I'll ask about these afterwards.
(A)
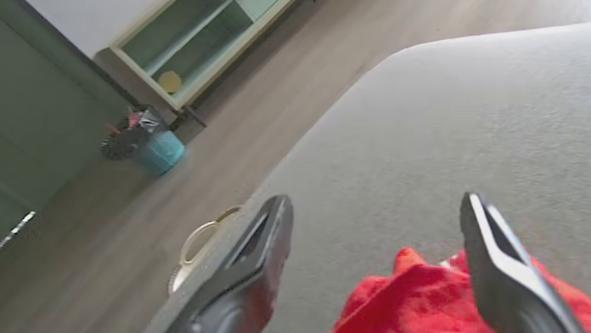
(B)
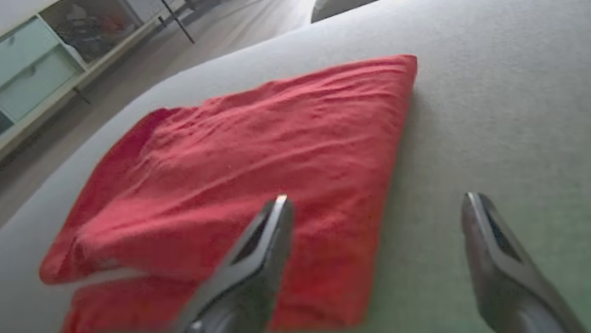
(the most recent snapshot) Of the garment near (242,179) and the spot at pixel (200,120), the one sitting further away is the spot at pixel (200,120).
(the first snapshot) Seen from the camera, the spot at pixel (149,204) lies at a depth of 6 feet.
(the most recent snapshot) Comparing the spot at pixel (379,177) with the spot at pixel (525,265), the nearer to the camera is the spot at pixel (525,265).
